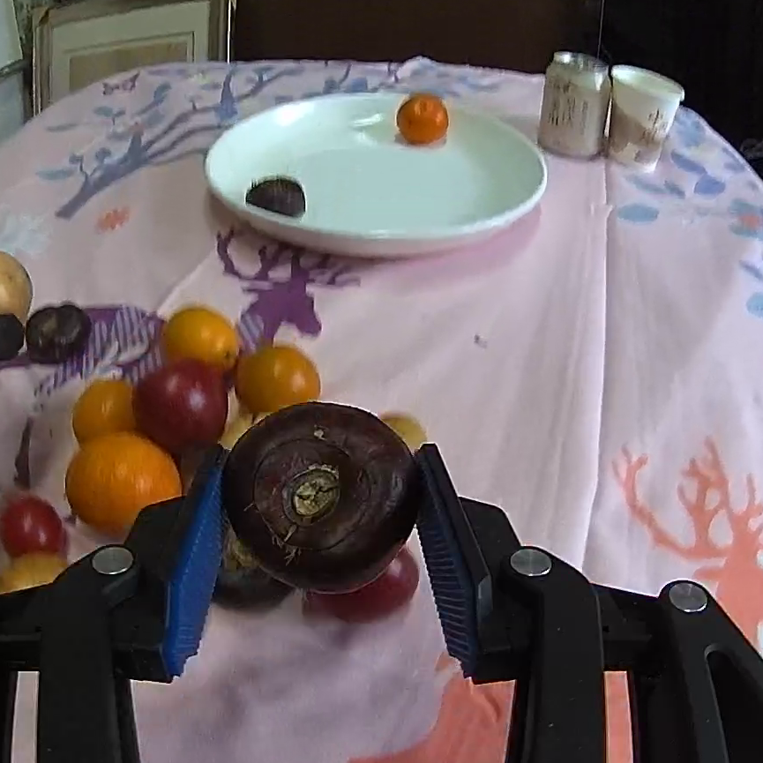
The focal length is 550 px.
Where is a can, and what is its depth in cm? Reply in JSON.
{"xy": [578, 80], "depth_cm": 41.1}
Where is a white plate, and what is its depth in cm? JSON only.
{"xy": [382, 196], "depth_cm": 39.8}
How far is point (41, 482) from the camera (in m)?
0.227
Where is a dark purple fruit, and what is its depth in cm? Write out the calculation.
Location: (318, 490)
Edge pixels: (242, 436), (397, 549)
Apparent size = sqrt((397 - 242)^2 + (549 - 436)^2) = 192 px
Physical size ≈ 4.0 cm
Depth = focal length * physical size / apparent size = 550 * 4.0 / 192 = 11.5 cm
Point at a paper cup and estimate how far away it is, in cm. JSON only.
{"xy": [647, 100], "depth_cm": 38.5}
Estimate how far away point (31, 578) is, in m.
0.162
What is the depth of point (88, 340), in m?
0.302
